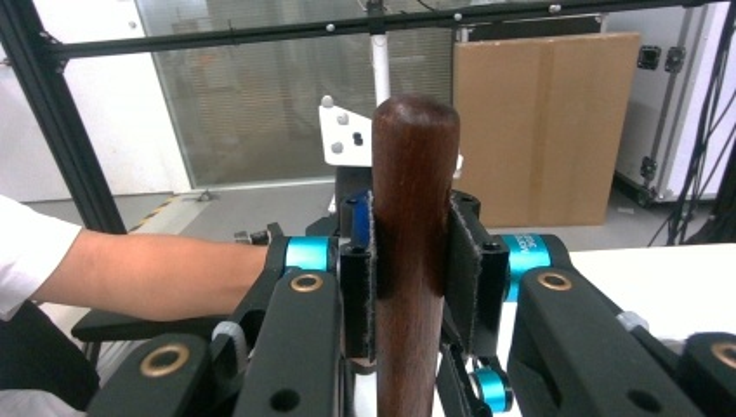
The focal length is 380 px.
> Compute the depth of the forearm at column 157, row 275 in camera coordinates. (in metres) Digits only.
0.3
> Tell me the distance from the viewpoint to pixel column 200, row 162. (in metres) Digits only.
2.7
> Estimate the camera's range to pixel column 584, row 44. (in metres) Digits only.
1.5
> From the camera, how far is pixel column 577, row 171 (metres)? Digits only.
1.7
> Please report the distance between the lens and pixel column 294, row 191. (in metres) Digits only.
2.7
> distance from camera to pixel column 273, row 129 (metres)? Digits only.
2.6
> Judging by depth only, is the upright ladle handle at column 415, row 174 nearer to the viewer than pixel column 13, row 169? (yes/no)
yes
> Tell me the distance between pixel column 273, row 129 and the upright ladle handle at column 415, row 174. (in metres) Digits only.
2.6
